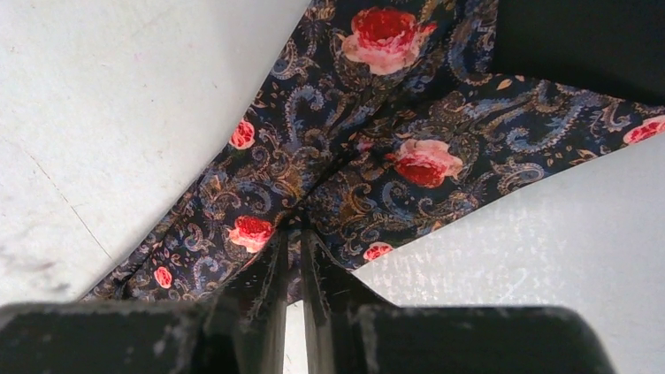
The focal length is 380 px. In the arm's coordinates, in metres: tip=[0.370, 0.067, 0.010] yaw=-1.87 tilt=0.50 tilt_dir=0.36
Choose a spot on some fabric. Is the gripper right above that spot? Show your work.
Fabric: pixel (389, 135)
Where the gripper would land: (293, 237)
Gap right in the picture: about 0.032 m
Gap up in the picture: about 0.045 m
Picture right, in the arm's axes = (cos(yaw), sin(yaw)) = (cos(-1.87), sin(-1.87)) = (-0.295, -0.956)
Picture up, in the arm's axes = (-sin(yaw), cos(yaw)) = (0.956, -0.295)
Move = gap right * picture right + gap up * picture up = 0.032 * (-0.295, -0.956) + 0.045 * (0.956, -0.295) = (0.034, -0.044) m
Target = tip + move = (0.370, 0.067) + (0.034, -0.044) = (0.404, 0.023) m
Length of the move = sqrt(0.034^2 + (-0.044)^2) = 0.056 m
Lined up (within 0.02 m)? 0.056 >= 0.02, so no
